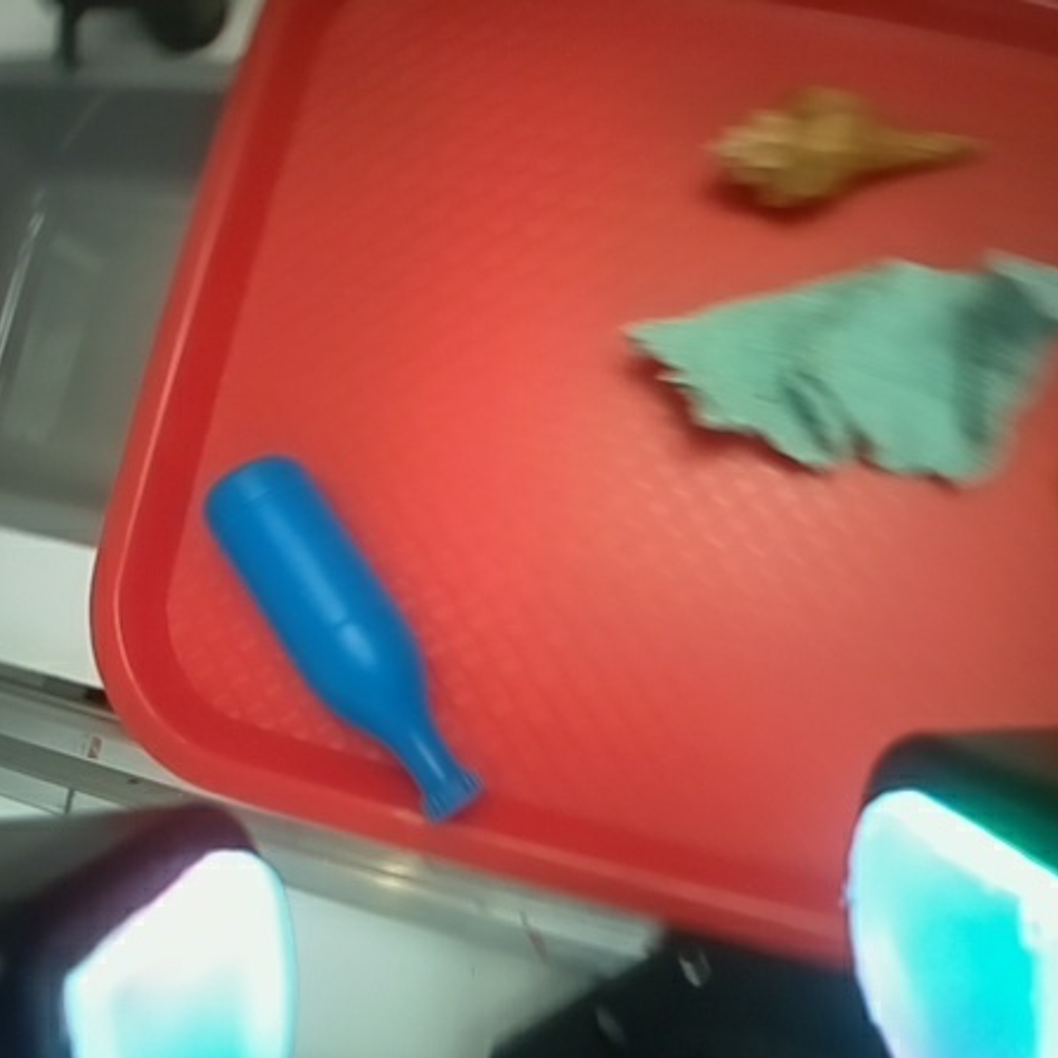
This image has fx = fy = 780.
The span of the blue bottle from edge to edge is 32 millimeters.
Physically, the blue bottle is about 112 millimeters in length.
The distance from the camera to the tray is 225 millimeters.
